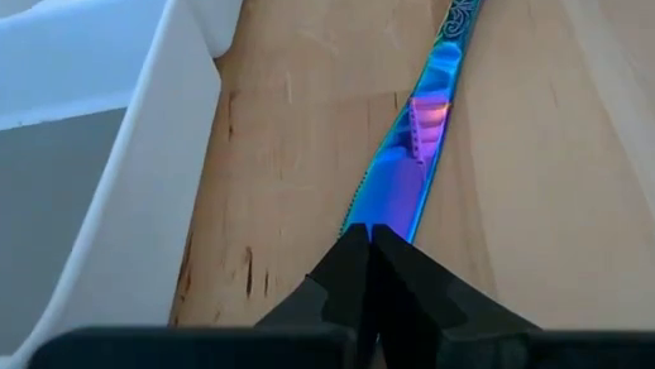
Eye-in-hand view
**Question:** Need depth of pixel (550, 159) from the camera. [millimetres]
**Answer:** approximately 106 mm

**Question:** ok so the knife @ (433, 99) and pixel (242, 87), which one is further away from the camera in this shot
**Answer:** pixel (242, 87)

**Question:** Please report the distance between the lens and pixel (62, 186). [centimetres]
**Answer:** approximately 15.3 cm

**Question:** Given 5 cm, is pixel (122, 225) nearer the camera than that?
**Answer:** nope

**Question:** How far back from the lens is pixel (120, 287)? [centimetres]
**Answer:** approximately 9.4 cm

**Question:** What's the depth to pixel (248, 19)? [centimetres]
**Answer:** approximately 17.4 cm

